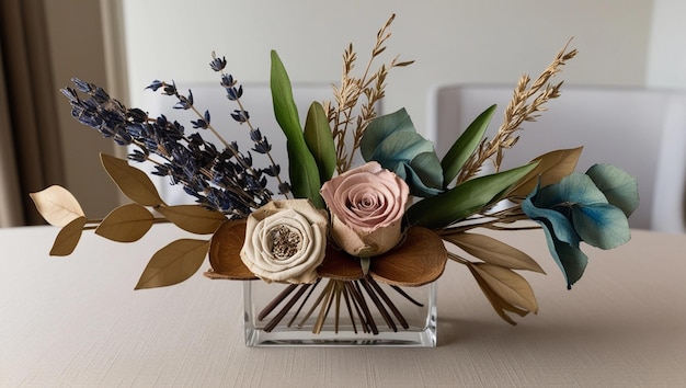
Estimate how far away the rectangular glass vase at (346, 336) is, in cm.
67.0
